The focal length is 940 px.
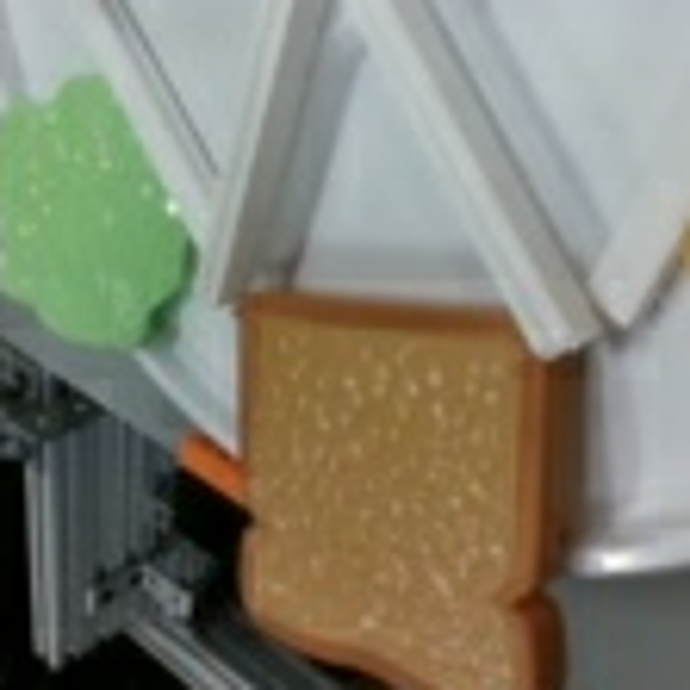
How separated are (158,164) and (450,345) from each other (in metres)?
0.094

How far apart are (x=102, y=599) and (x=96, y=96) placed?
0.462 metres

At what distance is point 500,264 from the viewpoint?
0.160 meters

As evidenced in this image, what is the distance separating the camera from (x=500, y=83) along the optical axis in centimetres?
16.6

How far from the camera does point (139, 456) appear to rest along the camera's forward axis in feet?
2.001

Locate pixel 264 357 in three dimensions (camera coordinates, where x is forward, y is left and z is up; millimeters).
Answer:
(213, 18, -3)

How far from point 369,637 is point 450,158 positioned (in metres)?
0.103

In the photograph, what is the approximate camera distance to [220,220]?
0.205 metres

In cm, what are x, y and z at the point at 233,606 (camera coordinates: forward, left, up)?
(72.5, 8.7, -20.3)

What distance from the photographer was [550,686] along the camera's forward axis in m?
0.177

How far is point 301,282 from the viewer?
0.724ft

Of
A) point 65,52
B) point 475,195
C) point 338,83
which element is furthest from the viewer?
point 65,52

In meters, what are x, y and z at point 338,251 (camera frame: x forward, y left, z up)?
(0.210, 0.001, 0.021)

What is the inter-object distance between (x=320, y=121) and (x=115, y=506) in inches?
18.30

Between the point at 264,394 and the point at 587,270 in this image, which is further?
the point at 264,394

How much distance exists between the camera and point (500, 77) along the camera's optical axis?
16.6 cm

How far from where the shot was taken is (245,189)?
197mm

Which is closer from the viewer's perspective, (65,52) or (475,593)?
(475,593)

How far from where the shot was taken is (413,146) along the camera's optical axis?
18.9 cm

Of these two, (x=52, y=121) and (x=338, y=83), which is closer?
(x=338, y=83)

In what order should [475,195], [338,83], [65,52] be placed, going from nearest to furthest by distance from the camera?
[475,195]
[338,83]
[65,52]

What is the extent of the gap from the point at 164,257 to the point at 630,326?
124mm
